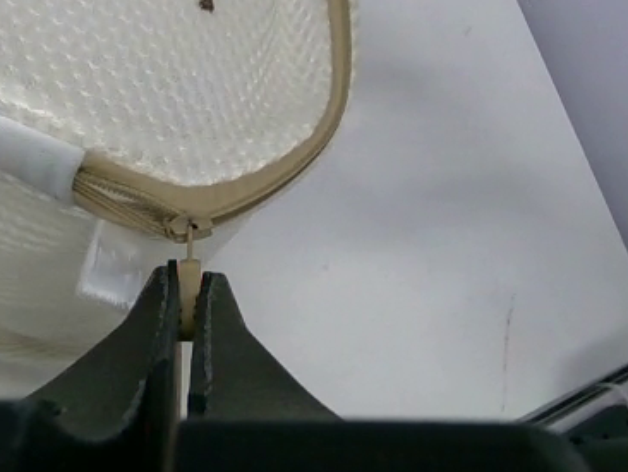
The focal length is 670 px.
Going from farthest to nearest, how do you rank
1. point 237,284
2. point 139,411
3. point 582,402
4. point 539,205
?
point 539,205 → point 582,402 → point 237,284 → point 139,411

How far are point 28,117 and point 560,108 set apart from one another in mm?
686

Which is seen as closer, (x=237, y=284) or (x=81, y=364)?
(x=81, y=364)

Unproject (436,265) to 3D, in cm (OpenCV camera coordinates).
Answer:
(8.9, 2.1, 51.6)

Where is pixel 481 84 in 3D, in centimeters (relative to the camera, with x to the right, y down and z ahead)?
(15.5, -14.2, 64.7)

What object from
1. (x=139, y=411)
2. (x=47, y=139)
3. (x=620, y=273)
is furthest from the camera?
(x=620, y=273)

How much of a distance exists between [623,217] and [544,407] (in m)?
0.30

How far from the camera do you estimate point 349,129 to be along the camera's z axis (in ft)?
1.66

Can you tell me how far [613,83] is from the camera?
0.74 meters

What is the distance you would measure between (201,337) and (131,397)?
2.5 cm

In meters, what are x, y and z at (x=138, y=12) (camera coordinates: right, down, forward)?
(-0.042, -0.054, 0.157)

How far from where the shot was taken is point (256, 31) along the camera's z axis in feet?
0.60

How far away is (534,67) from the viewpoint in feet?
2.39

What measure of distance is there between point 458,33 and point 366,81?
167 millimetres

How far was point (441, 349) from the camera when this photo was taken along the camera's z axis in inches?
19.28

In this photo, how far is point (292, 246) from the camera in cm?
43.2

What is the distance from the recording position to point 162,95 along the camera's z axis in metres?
0.15

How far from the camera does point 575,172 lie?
70.4 centimetres

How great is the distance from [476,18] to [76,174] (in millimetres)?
628

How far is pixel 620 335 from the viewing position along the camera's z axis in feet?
2.13

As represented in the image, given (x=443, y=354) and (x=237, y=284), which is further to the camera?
(x=443, y=354)

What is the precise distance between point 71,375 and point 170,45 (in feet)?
0.32

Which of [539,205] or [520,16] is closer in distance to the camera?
[539,205]
